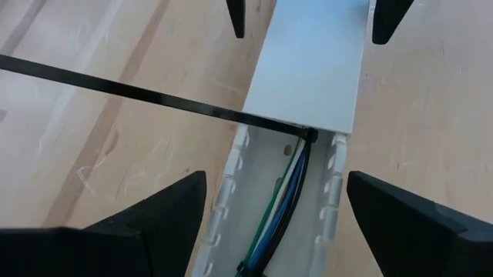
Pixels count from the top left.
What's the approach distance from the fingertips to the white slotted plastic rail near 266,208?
38 millimetres

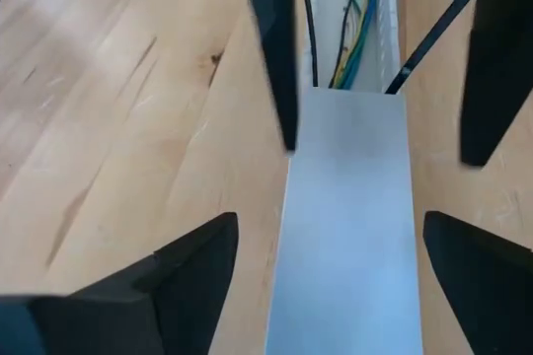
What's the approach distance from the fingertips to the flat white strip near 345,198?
14 millimetres

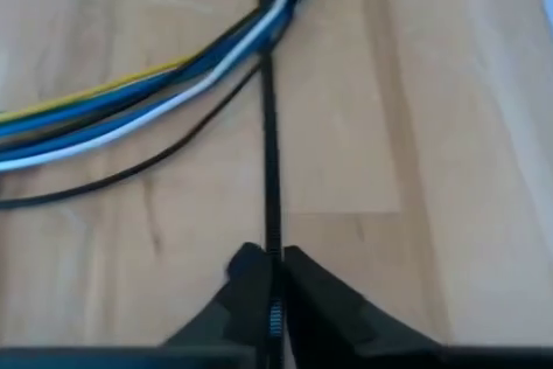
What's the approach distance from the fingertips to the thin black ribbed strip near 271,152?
25 millimetres

